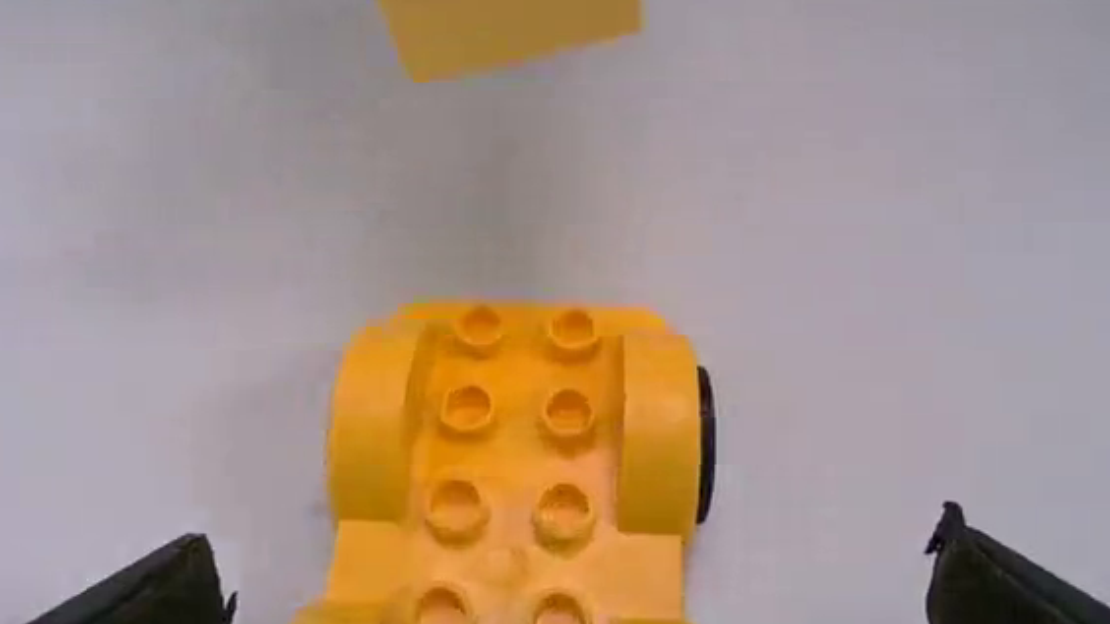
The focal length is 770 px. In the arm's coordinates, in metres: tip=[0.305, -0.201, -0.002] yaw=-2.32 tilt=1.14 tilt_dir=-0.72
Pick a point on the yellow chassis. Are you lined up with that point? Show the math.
Yellow chassis: pixel (504, 552)
Going straight down, the gripper lands at: (581, 610)
Gap right in the image ≈ -0.011 m
Gap up in the image ≈ 0.007 m
Image right, in the arm's axes = (cos(yaw), sin(yaw)) = (cos(-2.32), sin(-2.32)) = (-0.681, -0.732)
Image up, in the arm's axes = (-sin(yaw), cos(yaw)) = (0.732, -0.681)
Move = gap right * image right + gap up * image up = -0.011 * (-0.681, -0.732) + 0.007 * (0.732, -0.681) = (0.013, 0.003) m
Target = tip + move = (0.305, -0.201) + (0.013, 0.003) = (0.318, -0.198) m
Distance to move = sqrt(0.013^2 + 0.003^2) = 0.013 m
Lined up (within 0.02 m)? 0.013 < 0.02, so yes
